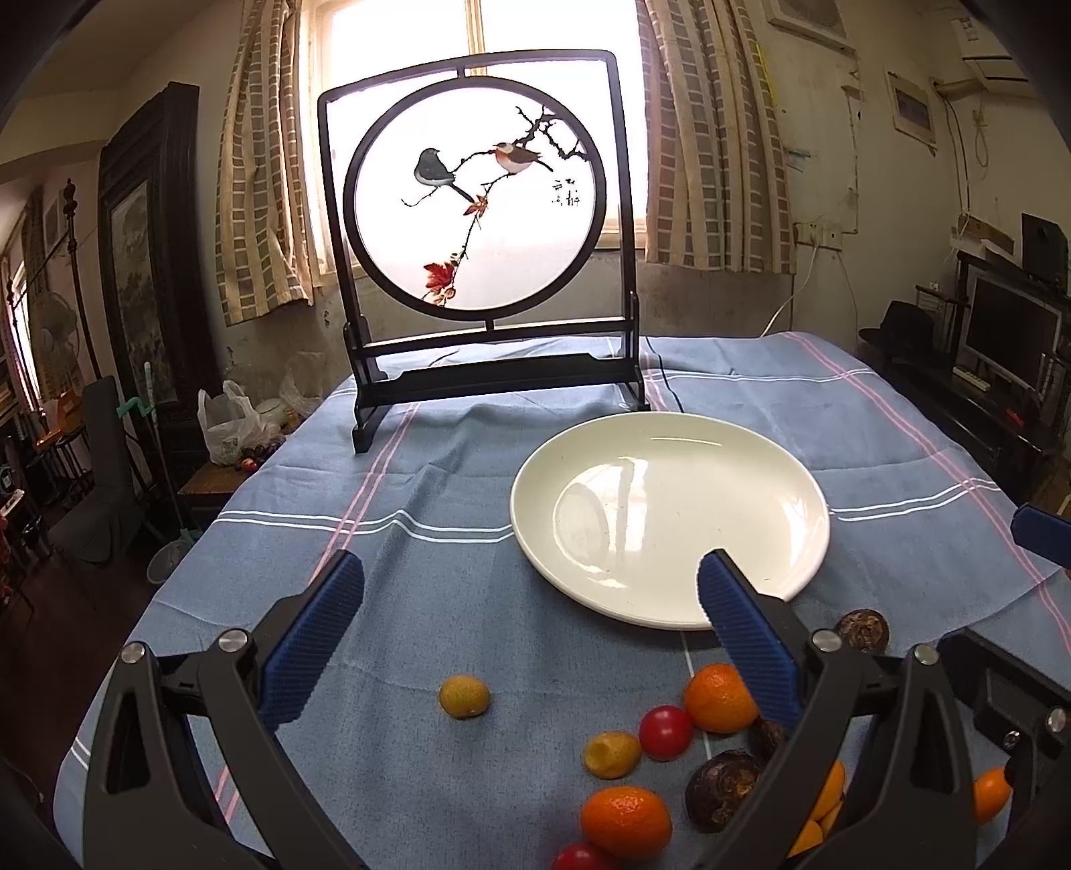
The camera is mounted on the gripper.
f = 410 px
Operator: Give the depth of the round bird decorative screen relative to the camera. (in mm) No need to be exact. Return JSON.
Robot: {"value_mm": 398}
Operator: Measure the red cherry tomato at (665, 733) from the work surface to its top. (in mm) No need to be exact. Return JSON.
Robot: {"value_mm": 21}
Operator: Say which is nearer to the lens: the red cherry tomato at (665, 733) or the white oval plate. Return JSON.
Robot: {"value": "red cherry tomato"}
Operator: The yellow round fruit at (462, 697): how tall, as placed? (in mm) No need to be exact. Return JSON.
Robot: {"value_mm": 18}
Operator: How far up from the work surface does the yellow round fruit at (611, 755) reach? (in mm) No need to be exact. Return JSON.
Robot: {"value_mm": 19}
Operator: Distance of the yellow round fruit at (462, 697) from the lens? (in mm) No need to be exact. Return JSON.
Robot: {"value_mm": 188}
